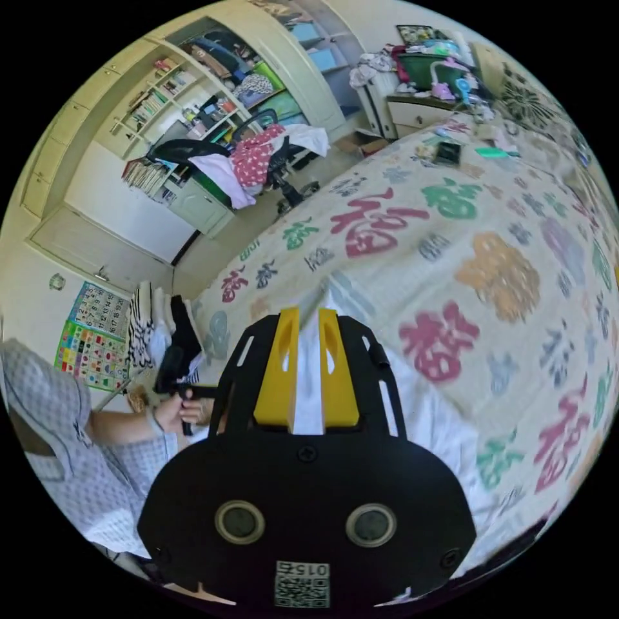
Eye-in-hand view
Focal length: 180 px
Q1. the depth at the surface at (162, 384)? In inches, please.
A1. roughly 10.0 in

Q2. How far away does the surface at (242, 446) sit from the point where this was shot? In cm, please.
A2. roughly 4.5 cm

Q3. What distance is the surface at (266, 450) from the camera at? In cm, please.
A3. roughly 4.5 cm

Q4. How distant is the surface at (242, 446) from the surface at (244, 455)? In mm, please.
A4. roughly 3 mm

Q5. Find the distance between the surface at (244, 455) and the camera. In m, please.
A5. roughly 0.043 m

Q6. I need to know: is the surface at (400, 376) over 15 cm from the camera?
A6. yes

